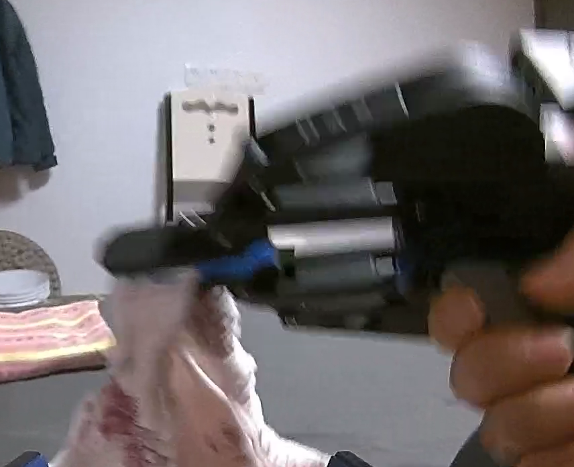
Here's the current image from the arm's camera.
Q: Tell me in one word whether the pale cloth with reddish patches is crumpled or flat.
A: Crumpled
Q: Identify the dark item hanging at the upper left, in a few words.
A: A dark garment
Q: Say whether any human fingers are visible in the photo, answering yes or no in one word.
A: Yes
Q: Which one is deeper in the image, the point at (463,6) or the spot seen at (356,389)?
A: point at (463,6)
